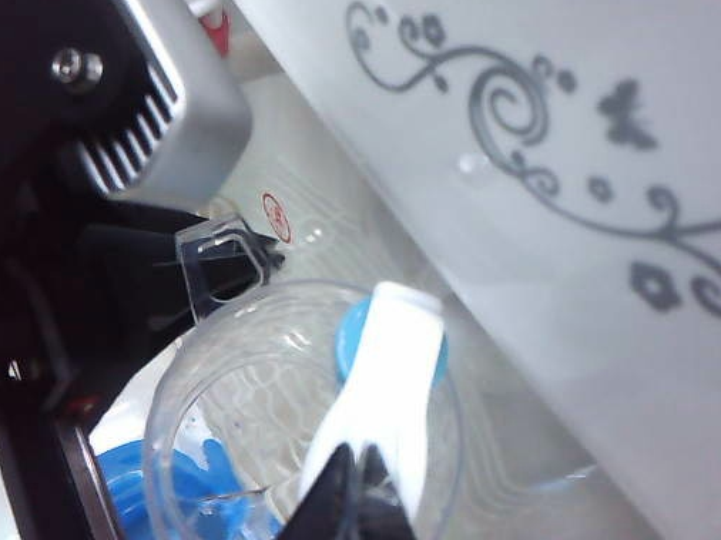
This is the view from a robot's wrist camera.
(1) Tell me how far into the scene the vertical switch at column 382, row 375 sits, measured from the camera. (in inches) A rough figure will do. Say it as you would aloud.
Solution: Five inches.
